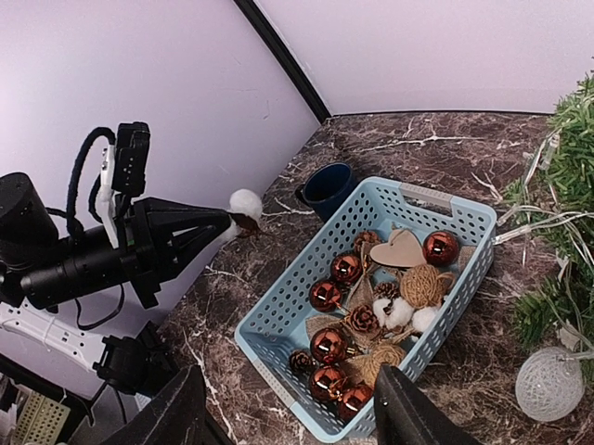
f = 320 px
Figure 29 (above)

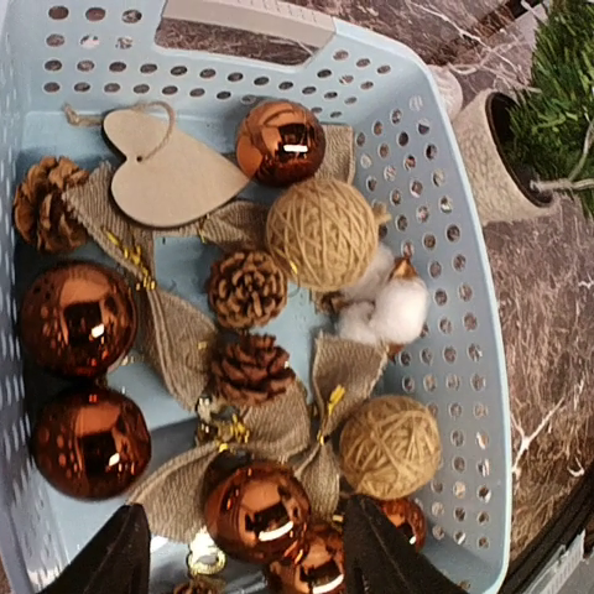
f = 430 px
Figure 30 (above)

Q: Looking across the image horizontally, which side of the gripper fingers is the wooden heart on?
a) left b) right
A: a
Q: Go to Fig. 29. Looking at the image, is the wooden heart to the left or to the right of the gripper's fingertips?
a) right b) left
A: a
